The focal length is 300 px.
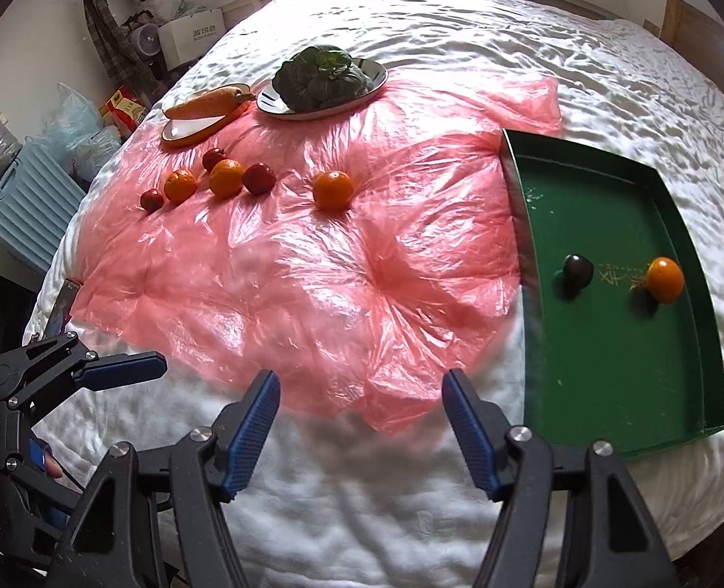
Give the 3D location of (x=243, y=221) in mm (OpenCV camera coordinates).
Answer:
(-111, -68, 264)

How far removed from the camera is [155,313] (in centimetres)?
22.6

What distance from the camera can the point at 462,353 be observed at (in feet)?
0.58

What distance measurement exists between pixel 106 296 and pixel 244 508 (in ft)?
0.88

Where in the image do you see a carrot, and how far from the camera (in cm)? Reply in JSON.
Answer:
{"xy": [204, 102], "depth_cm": 36.5}

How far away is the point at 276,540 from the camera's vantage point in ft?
0.47

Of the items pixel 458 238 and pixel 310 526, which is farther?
pixel 458 238

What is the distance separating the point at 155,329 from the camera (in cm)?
21.6

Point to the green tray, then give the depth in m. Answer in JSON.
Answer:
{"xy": [615, 358], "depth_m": 0.169}

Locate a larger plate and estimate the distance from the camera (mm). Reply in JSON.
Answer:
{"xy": [374, 73], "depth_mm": 374}

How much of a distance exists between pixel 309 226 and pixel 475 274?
0.14 metres

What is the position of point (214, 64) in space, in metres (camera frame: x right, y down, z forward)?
(-0.371, -0.581, 0.533)

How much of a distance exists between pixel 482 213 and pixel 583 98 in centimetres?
36.5

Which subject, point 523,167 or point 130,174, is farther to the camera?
point 130,174

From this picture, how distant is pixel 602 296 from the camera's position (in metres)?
0.19

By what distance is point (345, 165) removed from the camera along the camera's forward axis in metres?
0.28

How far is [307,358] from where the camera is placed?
185 mm

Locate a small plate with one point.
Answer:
(192,129)

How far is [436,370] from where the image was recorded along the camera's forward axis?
17.4 centimetres

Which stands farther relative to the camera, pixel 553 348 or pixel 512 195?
pixel 512 195

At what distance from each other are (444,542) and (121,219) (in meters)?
0.50
